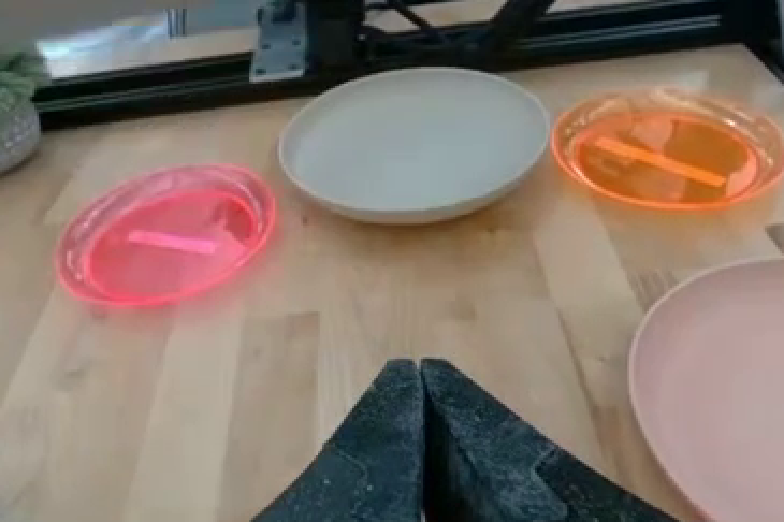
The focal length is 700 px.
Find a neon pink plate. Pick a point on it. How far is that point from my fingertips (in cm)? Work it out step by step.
Where the fingertips would meet: pixel (421, 403), depth ≈ 11.0 cm
Neon pink plate: pixel (164, 239), depth ≈ 49.4 cm
Ahead = object depth - fingertip depth = 49.4 - 11.0 = 38.4 cm
Right of the fingertips ≈ -14.7 cm
Down from the fingertips ≈ -4.9 cm
Total distance = √(ahead² + right² + down²) = √(38.4² + (-14.7)² + (-4.9)²) = 41.4 cm
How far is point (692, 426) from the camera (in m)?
0.325
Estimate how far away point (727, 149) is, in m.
0.488
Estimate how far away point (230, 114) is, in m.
0.620
